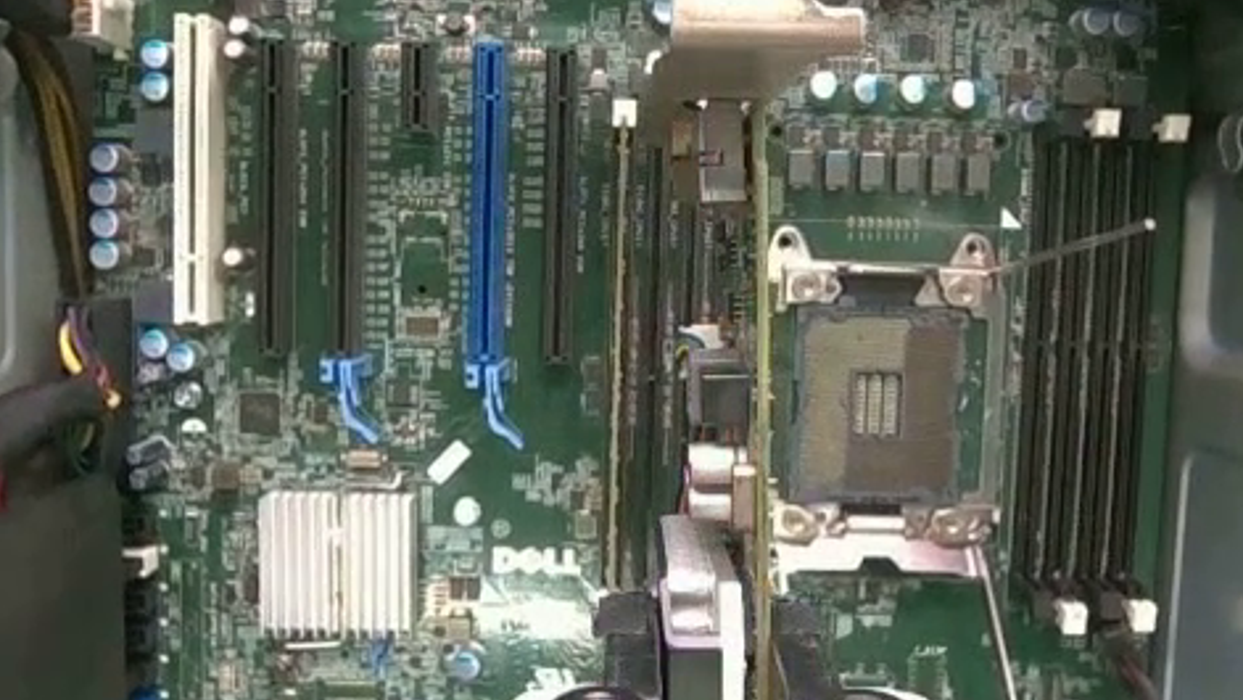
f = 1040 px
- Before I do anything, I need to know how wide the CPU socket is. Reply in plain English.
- About 1.9 in across.
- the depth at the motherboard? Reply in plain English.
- Maybe 11.9 in.
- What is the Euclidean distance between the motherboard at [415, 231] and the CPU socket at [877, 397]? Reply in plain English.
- It comes to 5.7 in.
